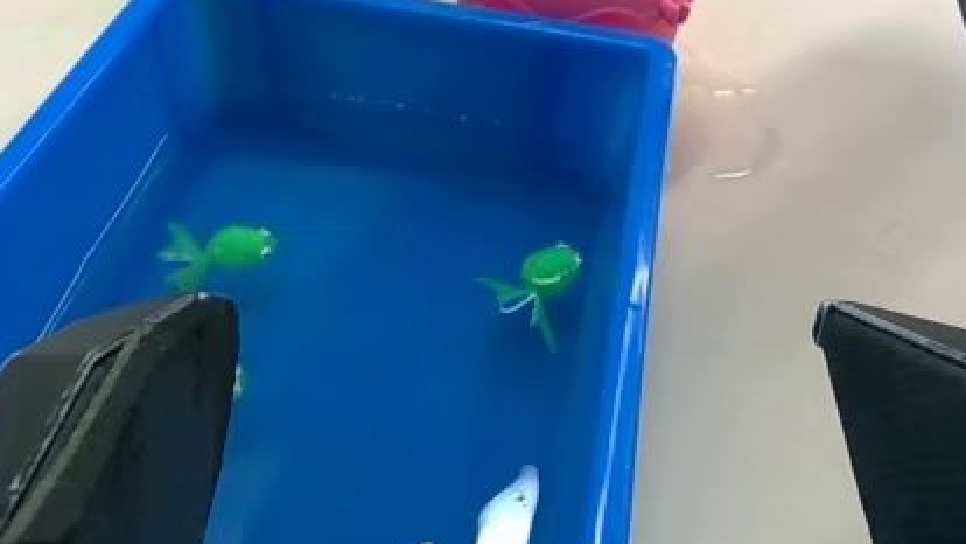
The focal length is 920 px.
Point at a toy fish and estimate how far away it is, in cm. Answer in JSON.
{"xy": [236, 248], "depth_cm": 31.4}
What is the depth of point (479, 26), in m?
0.341
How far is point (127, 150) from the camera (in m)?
0.327
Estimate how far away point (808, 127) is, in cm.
44.0
